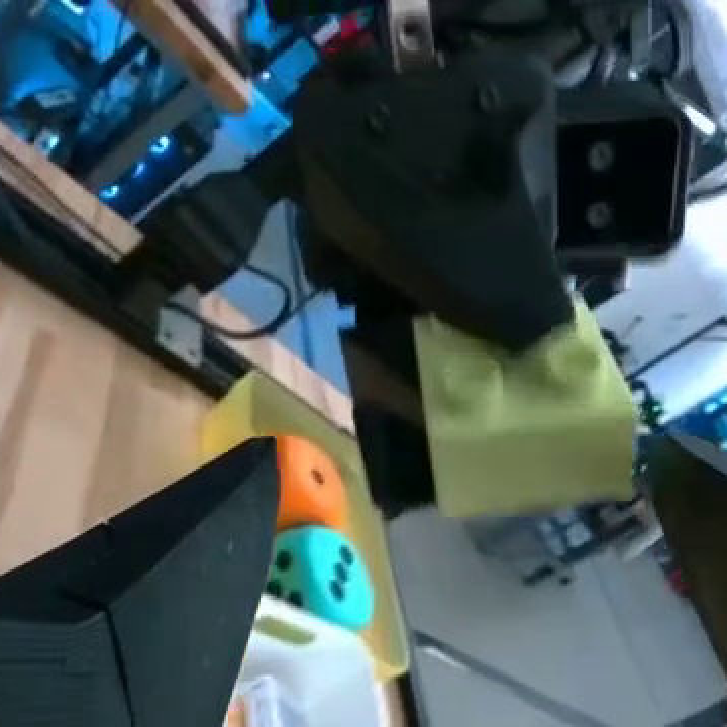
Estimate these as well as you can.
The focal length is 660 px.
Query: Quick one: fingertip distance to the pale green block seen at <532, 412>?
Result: 0.018m
